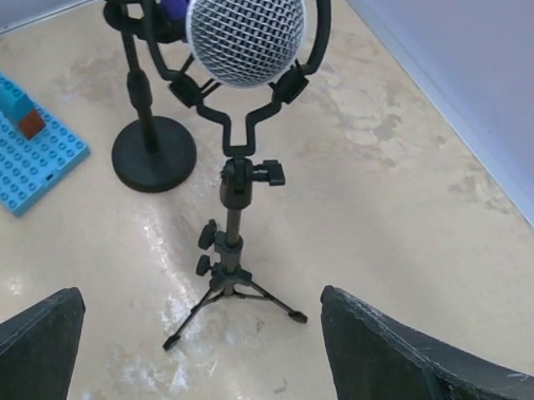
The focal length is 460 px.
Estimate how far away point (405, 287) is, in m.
0.531
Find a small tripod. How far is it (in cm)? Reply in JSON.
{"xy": [241, 172], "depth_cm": 26.9}
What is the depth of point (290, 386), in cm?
49.5
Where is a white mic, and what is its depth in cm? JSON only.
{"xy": [247, 17], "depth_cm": 19.3}
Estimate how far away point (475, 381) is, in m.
0.074
